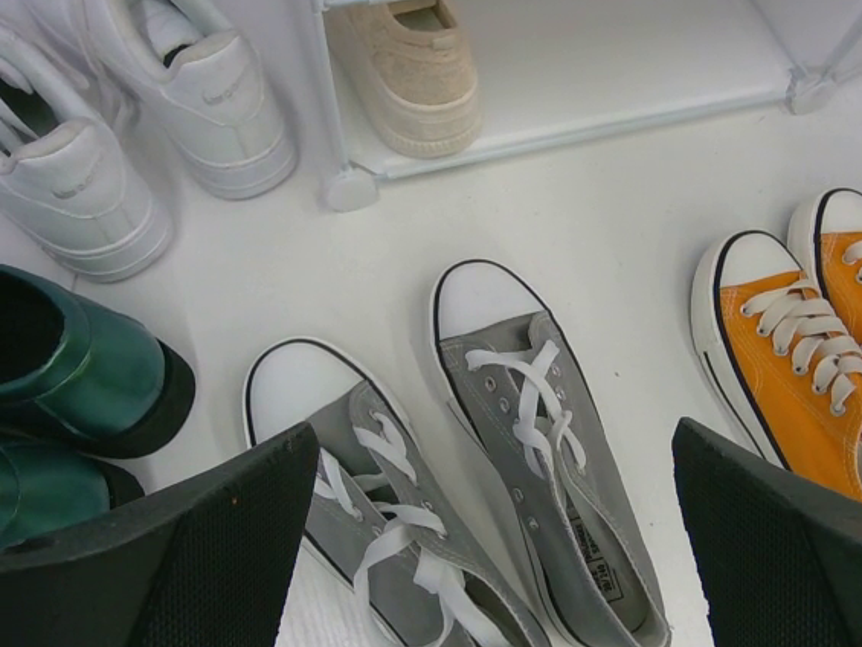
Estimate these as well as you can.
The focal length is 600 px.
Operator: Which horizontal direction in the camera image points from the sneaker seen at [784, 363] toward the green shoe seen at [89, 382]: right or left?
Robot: Left.
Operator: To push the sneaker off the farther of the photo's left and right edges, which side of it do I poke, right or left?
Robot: Right.
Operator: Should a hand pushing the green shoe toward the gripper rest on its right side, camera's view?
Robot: No.
